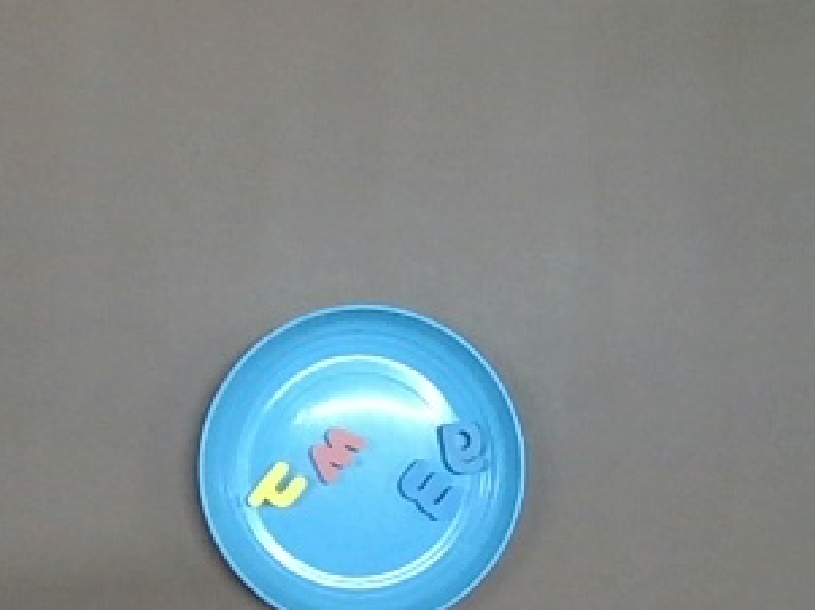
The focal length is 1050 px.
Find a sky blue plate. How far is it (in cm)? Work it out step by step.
Pixel: (360, 468)
Edge pixels: (201, 468), (524, 468)
Size in the image = 524 - 201 = 323 px
Real size ≈ 19.6 cm
Distance = focal length * real size / size in the image = 1050 * 19.6 / 323 = 63.7 cm
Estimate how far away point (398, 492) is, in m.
0.648
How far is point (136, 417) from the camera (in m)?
0.648
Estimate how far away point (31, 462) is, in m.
0.644
